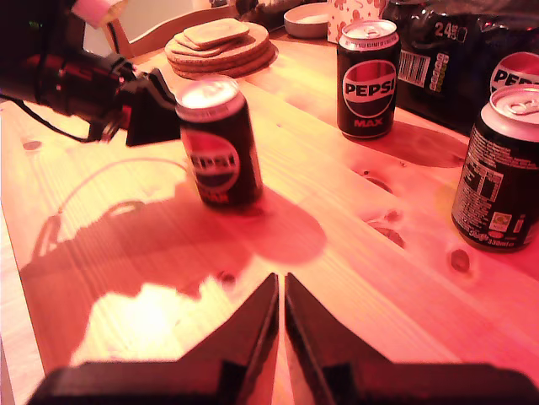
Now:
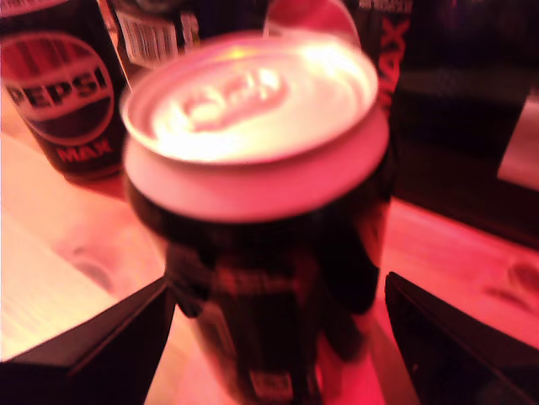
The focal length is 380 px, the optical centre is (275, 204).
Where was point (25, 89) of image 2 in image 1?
[358, 85]
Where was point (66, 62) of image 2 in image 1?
[382, 75]
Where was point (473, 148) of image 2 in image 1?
out of view
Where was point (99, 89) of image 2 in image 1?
[390, 89]
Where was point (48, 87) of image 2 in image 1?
[370, 86]
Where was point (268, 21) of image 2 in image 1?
[499, 66]
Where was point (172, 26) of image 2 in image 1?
[428, 58]
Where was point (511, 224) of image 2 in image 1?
out of view
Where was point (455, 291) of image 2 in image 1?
out of view
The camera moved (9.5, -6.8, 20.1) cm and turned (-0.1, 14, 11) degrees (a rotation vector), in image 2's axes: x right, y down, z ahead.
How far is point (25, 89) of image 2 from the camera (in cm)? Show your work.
In image 1: (358, 85)
Lens distortion: small
With the camera's turn undone = (358, 85) rotated by (0.1, -14, -11) degrees = (241, 82)
Disparity in x = 241 - 25 = 216 px
Pixels from centre = 241 - 275 = -34 px
Depth = (focal length · move right - pixels from centre · move ahead) / disparity = (380 · 9.5 - (-34) · 20.1) / 216 = (3610 - (-683.4)) / 216 = 4293.4 / 216 = 19.9 cm
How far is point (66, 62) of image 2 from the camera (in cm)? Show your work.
In image 1: (382, 75)
Lens distortion: small
With the camera's turn undone = (382, 75) rotated by (0.1, -14, -11) degrees = (262, 69)
Disparity in x = 262 - 66 = 196 px
Pixels from centre = 262 - 275 = -13 px
Depth = (focal length · move right - pixels from centre · move ahead) / disparity = (380 · 9.5 - (-13) · 20.1) / 196 = (3610 - (-261.3)) / 196 = 3871.3 / 196 = 19.8 cm
